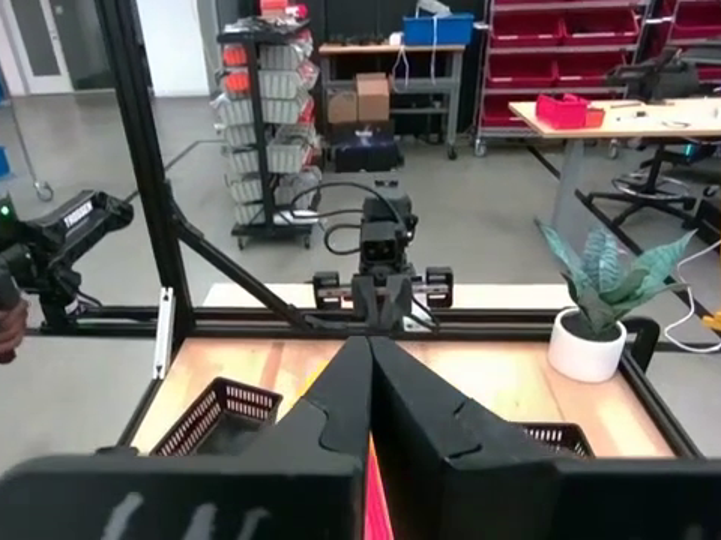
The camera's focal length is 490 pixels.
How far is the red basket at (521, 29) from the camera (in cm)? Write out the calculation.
Physical span ≈ 52.5 cm
Opposite edges: (491, 30), (561, 30)
Span in pixels = 561 − 491 = 70 px
Distance from the camera = focal length × physical span ÷ span in pixels = 490 × 52.5 ÷ 70 = 367.5 cm
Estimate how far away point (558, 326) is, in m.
0.74
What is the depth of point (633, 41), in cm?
364.0
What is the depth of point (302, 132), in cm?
288.8
